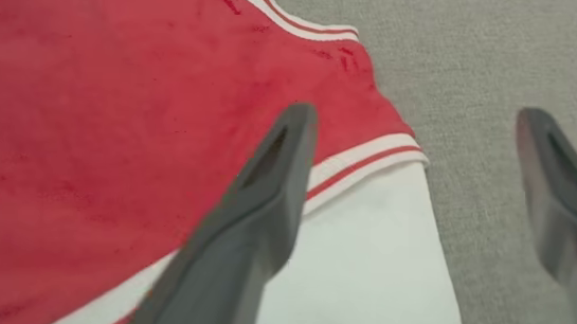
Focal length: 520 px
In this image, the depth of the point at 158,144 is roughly 23.4 centimetres.
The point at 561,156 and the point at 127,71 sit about 21.7 centimetres from each other.
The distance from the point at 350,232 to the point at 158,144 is 9.0 centimetres.
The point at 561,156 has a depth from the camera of 8.8 centimetres.
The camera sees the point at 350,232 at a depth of 19.8 centimetres.
